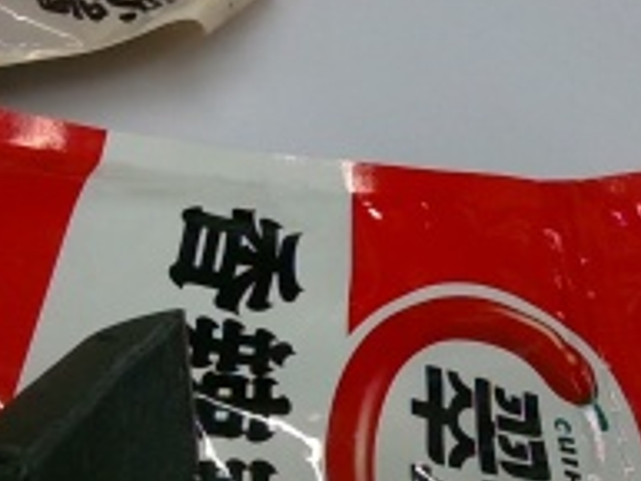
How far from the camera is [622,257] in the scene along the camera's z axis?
167 mm

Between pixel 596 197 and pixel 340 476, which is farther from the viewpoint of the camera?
pixel 596 197

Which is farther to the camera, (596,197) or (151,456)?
(596,197)

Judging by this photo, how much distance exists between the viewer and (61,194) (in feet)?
0.512

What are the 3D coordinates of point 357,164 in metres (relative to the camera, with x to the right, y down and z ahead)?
(0.010, -0.019, 0.184)

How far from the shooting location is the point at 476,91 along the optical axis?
0.680ft

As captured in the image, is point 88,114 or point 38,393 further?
point 88,114

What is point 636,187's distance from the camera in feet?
0.580

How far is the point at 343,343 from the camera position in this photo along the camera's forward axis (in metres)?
0.150

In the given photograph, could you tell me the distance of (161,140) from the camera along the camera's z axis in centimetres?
18.1

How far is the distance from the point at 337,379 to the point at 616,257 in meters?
0.076

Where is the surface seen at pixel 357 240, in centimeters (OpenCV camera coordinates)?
(0.9, 0.0, 16.8)

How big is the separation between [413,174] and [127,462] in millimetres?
119

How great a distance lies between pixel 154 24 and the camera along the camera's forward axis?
188mm

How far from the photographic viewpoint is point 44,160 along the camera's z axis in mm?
166

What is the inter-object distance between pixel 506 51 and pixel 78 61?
120 mm

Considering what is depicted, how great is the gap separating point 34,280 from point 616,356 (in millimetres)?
118
